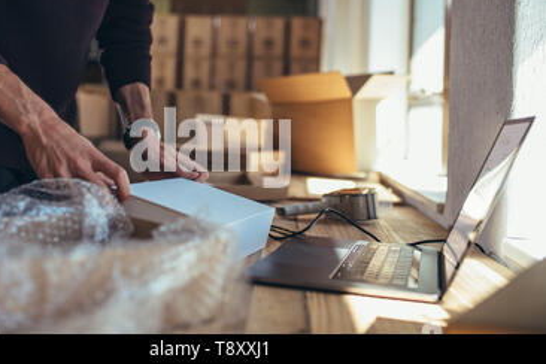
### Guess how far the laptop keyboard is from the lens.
93.0 cm

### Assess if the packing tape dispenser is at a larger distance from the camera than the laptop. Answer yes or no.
yes

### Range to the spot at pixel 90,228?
79.8 cm

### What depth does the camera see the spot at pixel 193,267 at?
66.4 cm

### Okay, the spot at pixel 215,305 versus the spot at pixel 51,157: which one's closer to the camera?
the spot at pixel 215,305

